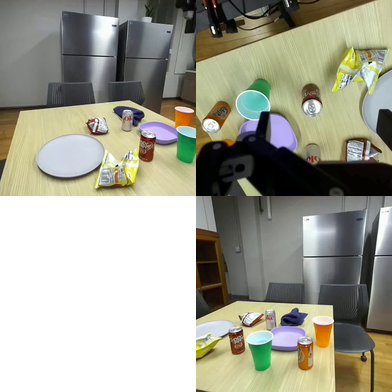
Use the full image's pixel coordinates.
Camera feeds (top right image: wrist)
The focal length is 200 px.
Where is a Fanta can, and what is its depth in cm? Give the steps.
Location: (217, 117)
Endpoints: (206, 131), (227, 103)
Apparent size = √((227 - 206)² + (131 - 103)²) = 35 px
True size ≈ 11.4 cm
Distance = focal length × true size / apparent size = 200 × 11.4 / 35 = 65.1 cm
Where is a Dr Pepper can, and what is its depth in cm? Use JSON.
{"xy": [311, 95], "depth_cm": 55.2}
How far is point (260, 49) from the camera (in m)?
0.577
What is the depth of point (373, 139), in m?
0.682
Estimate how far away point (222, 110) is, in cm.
63.1
